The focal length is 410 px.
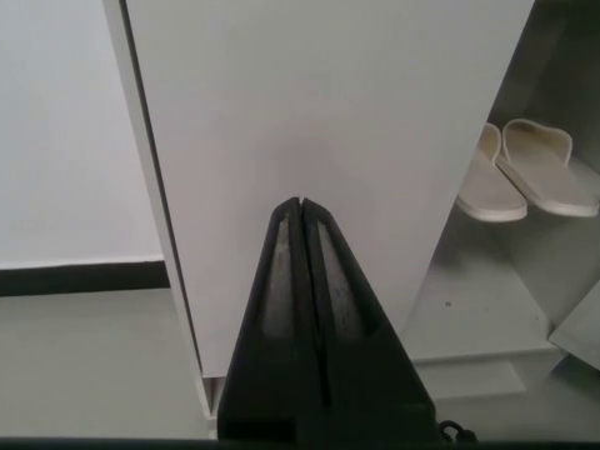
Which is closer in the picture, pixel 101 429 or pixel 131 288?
pixel 101 429

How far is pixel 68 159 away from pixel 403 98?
48.1 centimetres

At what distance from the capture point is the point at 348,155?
297 millimetres

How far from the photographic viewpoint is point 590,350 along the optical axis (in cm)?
52.6

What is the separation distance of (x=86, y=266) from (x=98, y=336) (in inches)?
4.79

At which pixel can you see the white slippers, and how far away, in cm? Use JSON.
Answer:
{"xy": [531, 169], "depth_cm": 46.8}

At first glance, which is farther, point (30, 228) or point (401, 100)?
point (30, 228)

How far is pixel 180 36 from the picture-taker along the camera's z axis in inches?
8.69

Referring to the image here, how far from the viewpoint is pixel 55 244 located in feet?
2.13

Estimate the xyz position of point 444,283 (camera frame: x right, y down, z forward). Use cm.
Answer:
(21.2, 8.6, 62.5)

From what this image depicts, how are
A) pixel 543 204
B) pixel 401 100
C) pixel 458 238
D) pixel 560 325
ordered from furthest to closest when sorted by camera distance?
pixel 458 238 → pixel 560 325 → pixel 543 204 → pixel 401 100

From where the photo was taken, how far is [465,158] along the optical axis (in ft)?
1.04

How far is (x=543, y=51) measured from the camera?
0.56 meters

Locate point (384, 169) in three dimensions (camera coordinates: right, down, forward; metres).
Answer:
(0.062, -0.041, 0.312)

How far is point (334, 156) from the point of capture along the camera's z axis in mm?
296

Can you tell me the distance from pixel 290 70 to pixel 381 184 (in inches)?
4.67

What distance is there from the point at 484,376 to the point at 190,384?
456 mm

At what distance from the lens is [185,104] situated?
0.808 ft
